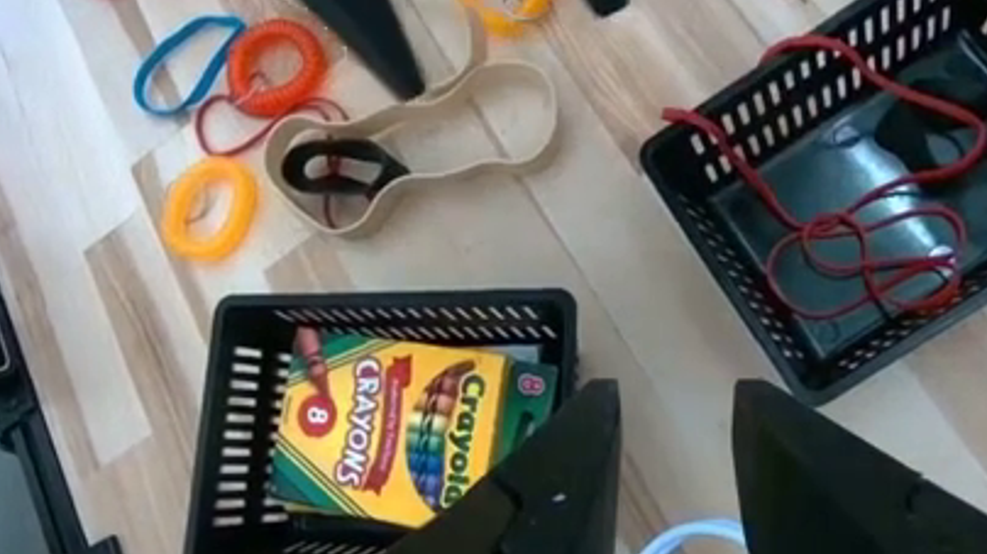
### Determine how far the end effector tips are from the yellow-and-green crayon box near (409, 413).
~8.9 inches

